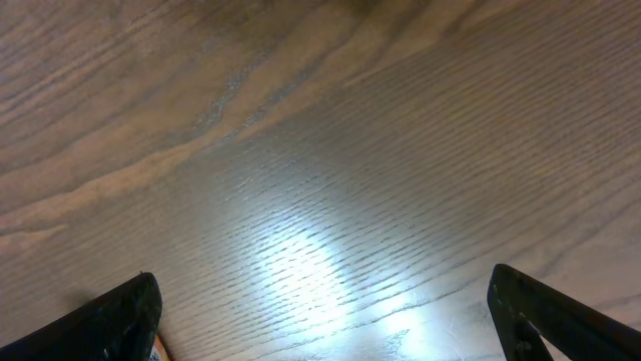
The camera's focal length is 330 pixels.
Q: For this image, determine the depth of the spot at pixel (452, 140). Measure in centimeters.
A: 20.5 centimeters
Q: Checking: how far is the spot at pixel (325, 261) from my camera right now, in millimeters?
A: 229 millimeters
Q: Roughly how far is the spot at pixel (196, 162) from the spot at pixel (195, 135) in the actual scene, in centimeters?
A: 1.8 centimeters
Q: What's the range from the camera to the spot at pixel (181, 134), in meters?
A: 0.209 meters
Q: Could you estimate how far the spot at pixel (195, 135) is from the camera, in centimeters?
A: 20.9 centimeters
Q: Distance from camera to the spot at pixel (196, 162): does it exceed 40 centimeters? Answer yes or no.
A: no
